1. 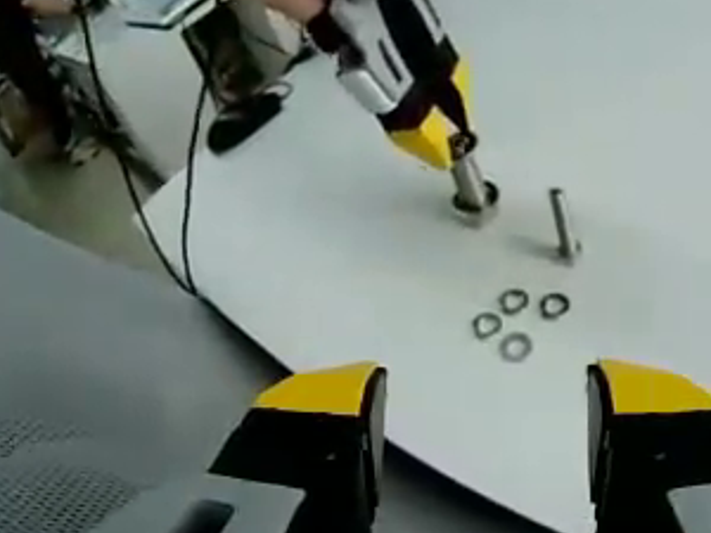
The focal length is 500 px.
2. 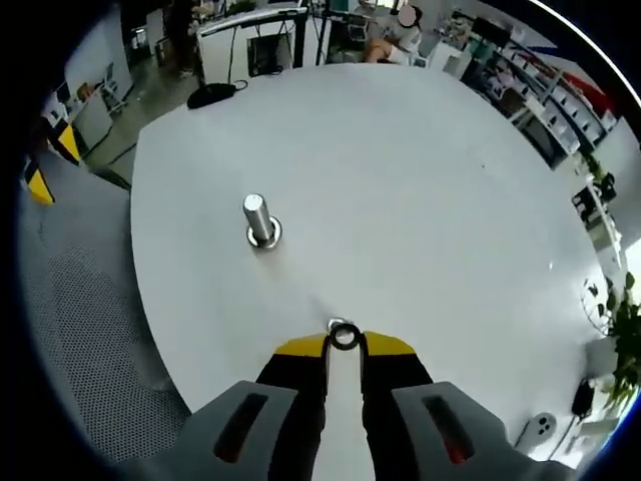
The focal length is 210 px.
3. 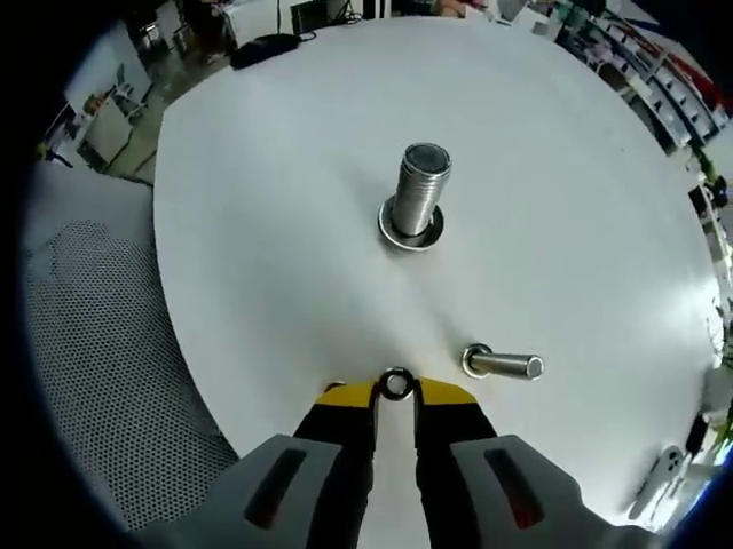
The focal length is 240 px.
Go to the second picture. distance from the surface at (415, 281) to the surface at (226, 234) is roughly 211 millimeters
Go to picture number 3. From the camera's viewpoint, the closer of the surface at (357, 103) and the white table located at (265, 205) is the white table located at (265, 205).
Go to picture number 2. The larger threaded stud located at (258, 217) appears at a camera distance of 162 millimeters.
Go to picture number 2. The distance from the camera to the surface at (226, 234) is 209 millimeters.
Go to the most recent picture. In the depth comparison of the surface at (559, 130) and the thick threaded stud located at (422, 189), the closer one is the thick threaded stud located at (422, 189).
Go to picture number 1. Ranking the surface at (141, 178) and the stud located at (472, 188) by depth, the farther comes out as the surface at (141, 178).
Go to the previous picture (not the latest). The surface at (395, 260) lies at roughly 224 millimeters from the camera.
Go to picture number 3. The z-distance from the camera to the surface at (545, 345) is 132 millimeters.
